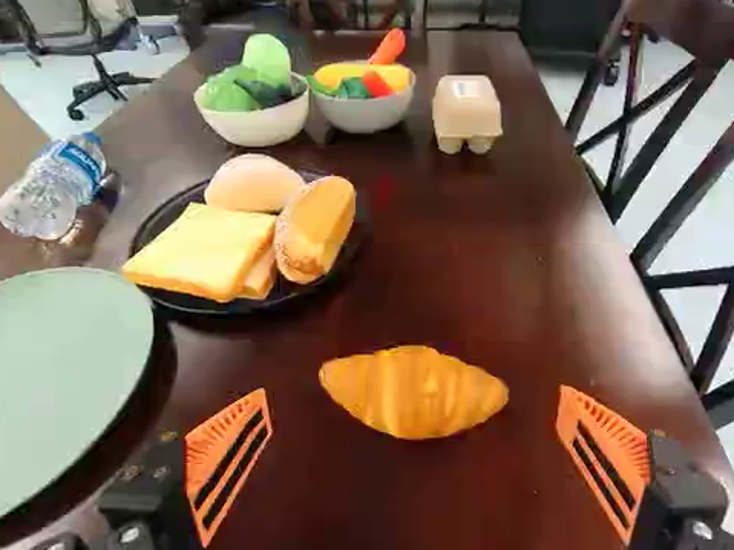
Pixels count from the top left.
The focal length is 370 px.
Of the two, the green plate at (23,392) and the spot at (28,497), the one nearest the camera is the spot at (28,497).
The distance of the spot at (670,167) from the green plate at (23,392) is about 241 cm.
Out of the croissant at (416,392) and the spot at (354,307), closest to the camera is the croissant at (416,392).
The camera depth at the spot at (2,451) is 29 cm.
Seen from the camera, the spot at (670,167) lies at a depth of 175 cm.
From the viewpoint of this photo, the spot at (189,219) is 42 cm away.
The depth of the spot at (302,66) is 86 cm.
